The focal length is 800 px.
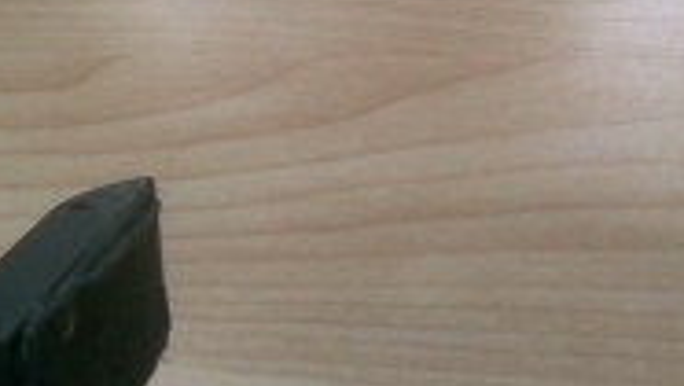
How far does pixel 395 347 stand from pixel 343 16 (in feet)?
0.329

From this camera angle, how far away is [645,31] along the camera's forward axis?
0.605 ft

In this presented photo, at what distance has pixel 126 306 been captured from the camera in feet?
0.286

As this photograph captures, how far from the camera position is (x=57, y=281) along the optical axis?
0.245 feet

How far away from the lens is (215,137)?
0.614ft

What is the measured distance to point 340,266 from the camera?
0.511 ft

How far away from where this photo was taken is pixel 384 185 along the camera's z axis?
0.167 metres

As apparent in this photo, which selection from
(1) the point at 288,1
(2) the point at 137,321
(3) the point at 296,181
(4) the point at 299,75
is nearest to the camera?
(2) the point at 137,321

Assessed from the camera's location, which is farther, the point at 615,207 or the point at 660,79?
the point at 660,79

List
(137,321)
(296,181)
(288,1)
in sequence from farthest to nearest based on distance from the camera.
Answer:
1. (288,1)
2. (296,181)
3. (137,321)

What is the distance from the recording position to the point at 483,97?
17.9 cm

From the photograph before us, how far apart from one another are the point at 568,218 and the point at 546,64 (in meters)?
0.046

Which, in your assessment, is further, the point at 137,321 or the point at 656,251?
the point at 656,251

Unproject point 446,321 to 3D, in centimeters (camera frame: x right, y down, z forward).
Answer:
(1.9, 2.3, 14.3)

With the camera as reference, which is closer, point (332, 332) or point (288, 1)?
point (332, 332)

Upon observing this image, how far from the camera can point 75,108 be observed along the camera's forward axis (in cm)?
20.4

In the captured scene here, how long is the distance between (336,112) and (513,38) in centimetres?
4.7

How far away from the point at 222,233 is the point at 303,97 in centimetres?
4.2

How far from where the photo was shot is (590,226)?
15.1cm

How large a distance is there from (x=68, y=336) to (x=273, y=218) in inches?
3.73

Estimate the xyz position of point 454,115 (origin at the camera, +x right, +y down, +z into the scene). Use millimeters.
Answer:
(25, -17, 177)

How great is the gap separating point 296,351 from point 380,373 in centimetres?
1.6

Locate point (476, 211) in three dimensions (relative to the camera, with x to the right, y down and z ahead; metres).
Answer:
(0.027, 0.004, 0.158)
